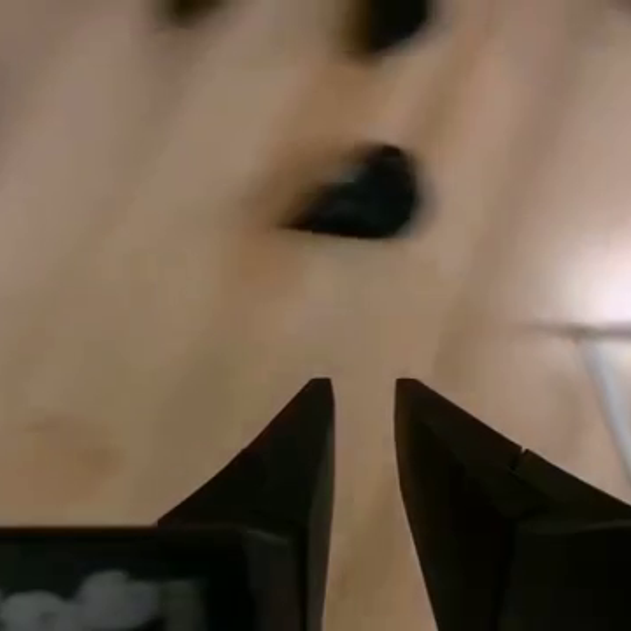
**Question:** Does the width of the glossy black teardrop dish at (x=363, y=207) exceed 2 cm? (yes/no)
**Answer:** yes

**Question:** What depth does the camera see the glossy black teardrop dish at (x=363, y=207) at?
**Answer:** about 28.2 cm

